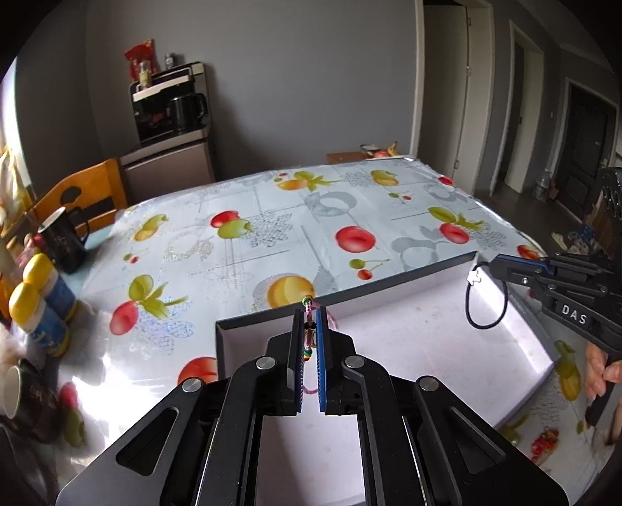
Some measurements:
Measured from the camera, the closer of the point at column 483, row 311 and the point at column 130, row 130 is the point at column 483, row 311.
Taking the point at column 393, row 159 as the reference, the point at column 338, row 153 is farther away by 80.9 centimetres.
Looking through the camera, the point at column 298, row 99 is about 110.3 centimetres away.
From the look of it, the point at column 227, row 334 is 19.5 centimetres from the camera.
